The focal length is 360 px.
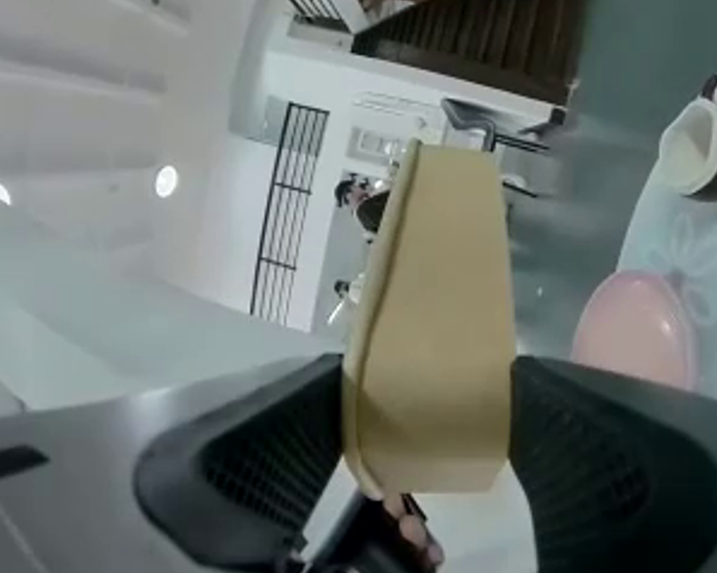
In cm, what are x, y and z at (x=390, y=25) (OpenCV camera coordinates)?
(33.2, -340.3, 394.6)

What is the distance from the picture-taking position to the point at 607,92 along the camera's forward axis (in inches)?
53.15

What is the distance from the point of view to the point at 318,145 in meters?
5.885

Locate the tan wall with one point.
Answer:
(434,326)

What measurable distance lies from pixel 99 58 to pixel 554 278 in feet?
20.615

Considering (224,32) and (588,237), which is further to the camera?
(224,32)

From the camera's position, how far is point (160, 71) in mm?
5316

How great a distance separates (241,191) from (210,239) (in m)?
1.071

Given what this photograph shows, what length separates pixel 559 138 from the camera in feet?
6.389

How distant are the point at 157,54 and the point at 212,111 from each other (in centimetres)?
140.1

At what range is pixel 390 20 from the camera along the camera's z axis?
3946 millimetres

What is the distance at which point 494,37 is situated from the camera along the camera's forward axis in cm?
237.6

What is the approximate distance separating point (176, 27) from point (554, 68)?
6.344m

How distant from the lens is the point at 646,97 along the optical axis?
1.031 metres

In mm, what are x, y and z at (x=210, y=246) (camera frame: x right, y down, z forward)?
(-2704, -630, 6595)

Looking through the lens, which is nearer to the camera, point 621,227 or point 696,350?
point 696,350

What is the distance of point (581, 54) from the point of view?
5.407 feet

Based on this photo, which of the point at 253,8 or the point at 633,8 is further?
the point at 253,8
